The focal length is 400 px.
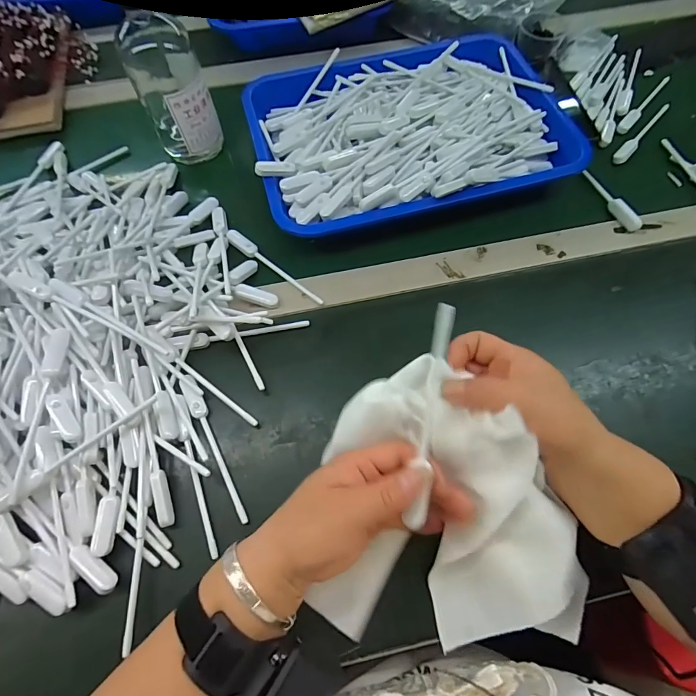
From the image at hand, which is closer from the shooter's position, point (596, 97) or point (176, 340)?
point (176, 340)

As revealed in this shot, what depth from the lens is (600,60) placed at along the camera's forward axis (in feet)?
1.90

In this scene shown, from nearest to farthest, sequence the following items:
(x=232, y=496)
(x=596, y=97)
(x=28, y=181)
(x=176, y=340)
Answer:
1. (x=232, y=496)
2. (x=176, y=340)
3. (x=28, y=181)
4. (x=596, y=97)

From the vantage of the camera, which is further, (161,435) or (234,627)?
(161,435)

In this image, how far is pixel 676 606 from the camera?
0.23 meters

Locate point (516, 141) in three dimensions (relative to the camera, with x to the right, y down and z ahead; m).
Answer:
(0.206, -0.252, 0.485)

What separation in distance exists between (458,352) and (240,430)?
0.670ft

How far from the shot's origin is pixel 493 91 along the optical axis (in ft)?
1.67

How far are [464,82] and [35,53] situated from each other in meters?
0.57

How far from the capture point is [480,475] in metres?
0.27

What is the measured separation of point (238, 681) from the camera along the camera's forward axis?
0.23m

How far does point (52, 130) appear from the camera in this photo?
20.90 inches

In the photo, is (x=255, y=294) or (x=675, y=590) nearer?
(x=675, y=590)

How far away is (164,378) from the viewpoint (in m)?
0.37

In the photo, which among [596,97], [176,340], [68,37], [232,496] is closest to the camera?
[232,496]

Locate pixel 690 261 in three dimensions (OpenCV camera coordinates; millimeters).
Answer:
(372, -94, 431)

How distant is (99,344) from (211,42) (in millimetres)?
463

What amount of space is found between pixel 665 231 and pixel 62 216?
2.212 ft

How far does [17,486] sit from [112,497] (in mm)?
66

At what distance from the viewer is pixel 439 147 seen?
0.45 meters

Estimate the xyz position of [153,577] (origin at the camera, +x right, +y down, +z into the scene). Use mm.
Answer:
(-152, 179, 310)

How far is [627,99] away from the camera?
0.54 metres

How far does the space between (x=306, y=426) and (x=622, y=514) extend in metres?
0.24
